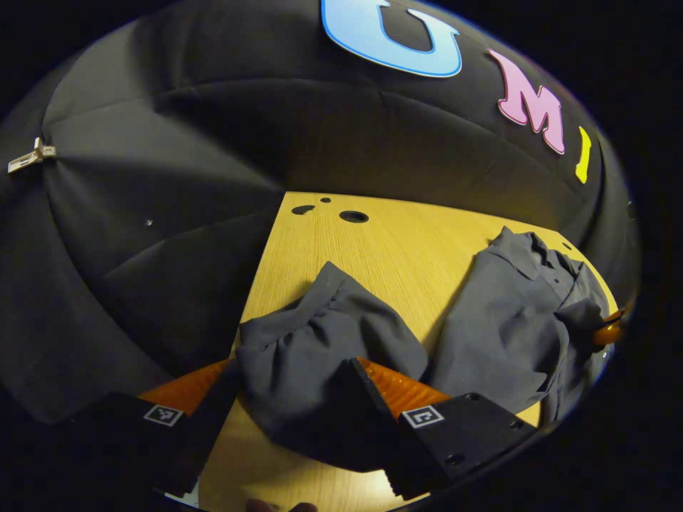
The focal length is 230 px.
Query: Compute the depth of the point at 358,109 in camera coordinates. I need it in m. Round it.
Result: Estimated at 0.33 m.
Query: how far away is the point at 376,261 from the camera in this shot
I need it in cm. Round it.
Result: The point at 376,261 sits about 31 cm away.
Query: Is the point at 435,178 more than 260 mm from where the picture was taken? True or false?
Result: True.
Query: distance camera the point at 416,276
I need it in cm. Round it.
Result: Approximately 29 cm.
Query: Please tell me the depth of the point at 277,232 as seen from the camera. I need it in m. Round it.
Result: It's 0.35 m away.
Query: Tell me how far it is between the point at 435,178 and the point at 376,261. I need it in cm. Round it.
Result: I get 33 cm.
